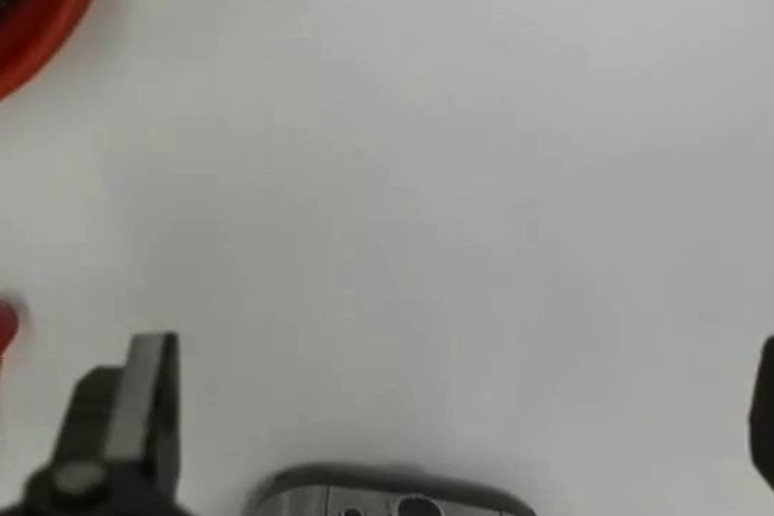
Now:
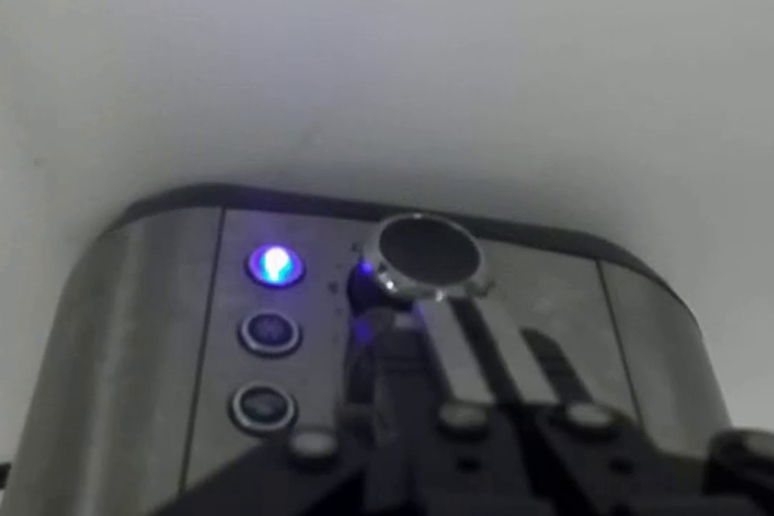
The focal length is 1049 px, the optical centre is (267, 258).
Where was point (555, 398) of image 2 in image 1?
on the gripper
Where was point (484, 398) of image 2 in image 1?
on the gripper
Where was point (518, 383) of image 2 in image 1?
on the gripper
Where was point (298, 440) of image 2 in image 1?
on the gripper
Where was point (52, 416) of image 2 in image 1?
out of view
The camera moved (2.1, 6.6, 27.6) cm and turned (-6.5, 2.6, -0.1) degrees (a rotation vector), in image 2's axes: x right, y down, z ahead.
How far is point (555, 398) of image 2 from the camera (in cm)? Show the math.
Same point in image 1: it moves with the camera, so can't triangulate
Estimated depth ≈ 13.9 cm
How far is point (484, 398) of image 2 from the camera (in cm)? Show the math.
Same point in image 1: it moves with the camera, so can't triangulate
Estimated depth ≈ 13.7 cm
